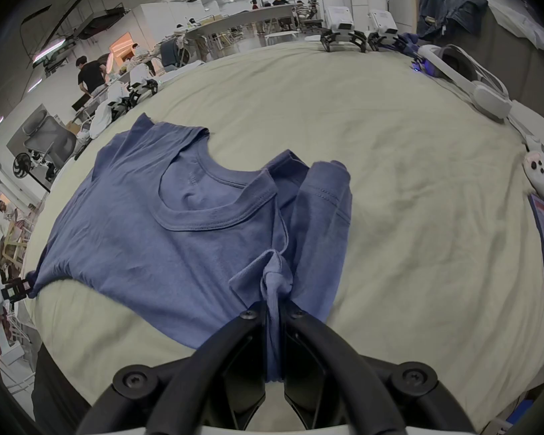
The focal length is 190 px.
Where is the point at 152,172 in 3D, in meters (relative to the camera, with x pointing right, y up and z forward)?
(-0.165, 0.062, 0.224)

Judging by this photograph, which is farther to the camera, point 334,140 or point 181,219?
point 334,140

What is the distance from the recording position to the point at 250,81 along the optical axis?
0.351m

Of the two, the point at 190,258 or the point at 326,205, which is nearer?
the point at 326,205

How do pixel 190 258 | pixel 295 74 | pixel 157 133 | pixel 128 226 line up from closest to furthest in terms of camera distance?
pixel 190 258 → pixel 128 226 → pixel 157 133 → pixel 295 74

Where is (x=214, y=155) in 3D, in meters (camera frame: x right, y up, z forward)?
(-0.070, 0.077, 0.218)

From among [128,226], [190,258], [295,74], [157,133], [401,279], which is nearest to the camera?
[401,279]

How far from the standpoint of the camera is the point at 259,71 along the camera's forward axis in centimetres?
38.5

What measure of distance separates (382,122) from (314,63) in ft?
1.012

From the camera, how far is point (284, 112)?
0.786ft

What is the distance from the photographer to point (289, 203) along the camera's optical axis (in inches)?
5.99

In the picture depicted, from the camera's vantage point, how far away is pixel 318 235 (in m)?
0.118

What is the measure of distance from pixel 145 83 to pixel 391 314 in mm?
1062

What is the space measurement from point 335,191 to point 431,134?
0.190 meters

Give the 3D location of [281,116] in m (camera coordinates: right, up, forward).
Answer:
(0.012, 0.138, 0.236)

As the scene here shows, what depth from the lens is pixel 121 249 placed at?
0.165 m

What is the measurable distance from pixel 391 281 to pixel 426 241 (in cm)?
4.7

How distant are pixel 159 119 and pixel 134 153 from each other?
0.497 ft

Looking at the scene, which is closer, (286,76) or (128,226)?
(128,226)

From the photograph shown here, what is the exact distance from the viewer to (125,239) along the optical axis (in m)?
0.171

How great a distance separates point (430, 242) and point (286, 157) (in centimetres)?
13.9

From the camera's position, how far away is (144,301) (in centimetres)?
13.0

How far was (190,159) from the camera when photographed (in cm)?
22.2
